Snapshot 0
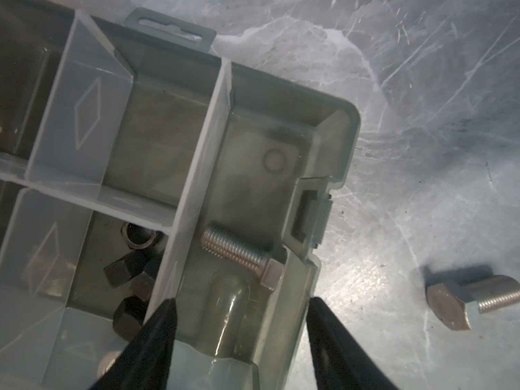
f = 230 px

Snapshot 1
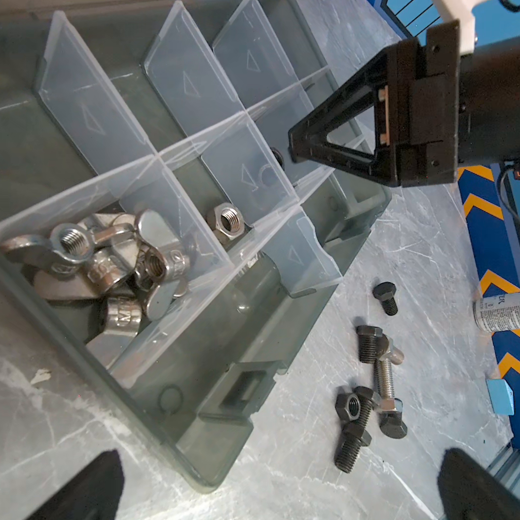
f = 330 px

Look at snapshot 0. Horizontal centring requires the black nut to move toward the right.
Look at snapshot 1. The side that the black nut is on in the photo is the right.
